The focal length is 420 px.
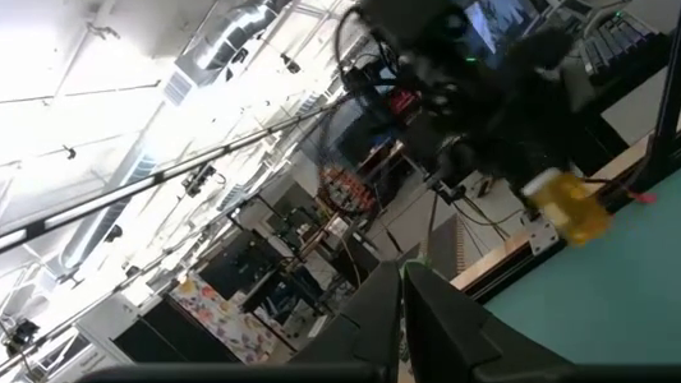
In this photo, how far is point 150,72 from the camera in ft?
11.861

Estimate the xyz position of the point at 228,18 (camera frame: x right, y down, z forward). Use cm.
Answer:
(-97.1, -150.2, 370.0)

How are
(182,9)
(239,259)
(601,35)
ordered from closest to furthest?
(601,35)
(182,9)
(239,259)

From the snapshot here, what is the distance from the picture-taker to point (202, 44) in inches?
146.24

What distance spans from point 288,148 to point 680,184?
14.204 ft

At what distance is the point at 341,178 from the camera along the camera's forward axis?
4.366 m

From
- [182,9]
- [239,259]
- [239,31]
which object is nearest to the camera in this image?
[182,9]

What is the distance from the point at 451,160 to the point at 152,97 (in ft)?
13.085

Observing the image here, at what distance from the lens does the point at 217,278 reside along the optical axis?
4.207 metres

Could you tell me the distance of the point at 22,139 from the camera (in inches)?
118.19

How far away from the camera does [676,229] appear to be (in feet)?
1.576

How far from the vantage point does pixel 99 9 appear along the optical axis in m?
2.782

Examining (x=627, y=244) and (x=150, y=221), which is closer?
(x=627, y=244)

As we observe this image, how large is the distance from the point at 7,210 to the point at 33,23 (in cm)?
160.0

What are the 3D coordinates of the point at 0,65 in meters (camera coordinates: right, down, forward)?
(-1.952, -0.722, 2.505)

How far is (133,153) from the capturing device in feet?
13.023

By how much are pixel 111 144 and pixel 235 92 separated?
1.348 m

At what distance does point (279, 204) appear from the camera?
14.744ft

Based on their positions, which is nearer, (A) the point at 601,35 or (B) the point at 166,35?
(A) the point at 601,35

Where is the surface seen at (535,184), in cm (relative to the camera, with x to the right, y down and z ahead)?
(17.0, -0.6, 35.0)

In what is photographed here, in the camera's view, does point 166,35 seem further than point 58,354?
No

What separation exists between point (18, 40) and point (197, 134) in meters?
2.049

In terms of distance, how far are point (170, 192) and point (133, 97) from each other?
1.190 meters
